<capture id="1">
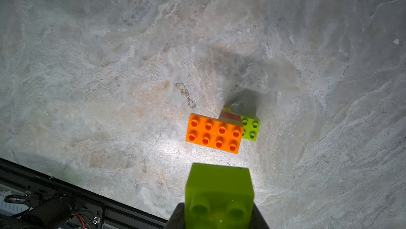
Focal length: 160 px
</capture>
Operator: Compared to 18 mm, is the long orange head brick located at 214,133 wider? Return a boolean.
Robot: True
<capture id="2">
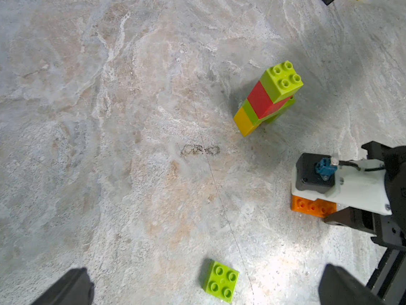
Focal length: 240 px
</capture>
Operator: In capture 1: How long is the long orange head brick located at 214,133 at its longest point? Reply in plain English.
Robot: Looks like 67 mm.
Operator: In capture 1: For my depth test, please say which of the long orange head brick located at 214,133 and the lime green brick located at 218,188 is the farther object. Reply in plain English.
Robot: The long orange head brick is the farther one.
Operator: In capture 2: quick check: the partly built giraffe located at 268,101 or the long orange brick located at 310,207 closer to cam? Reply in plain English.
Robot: The partly built giraffe, it seems.
